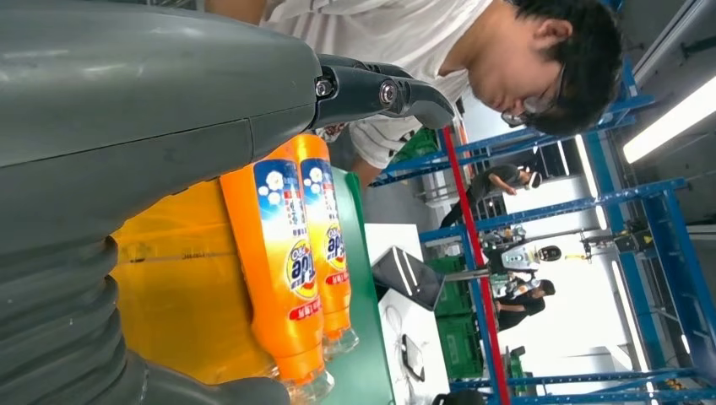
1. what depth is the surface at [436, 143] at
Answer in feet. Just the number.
9.0
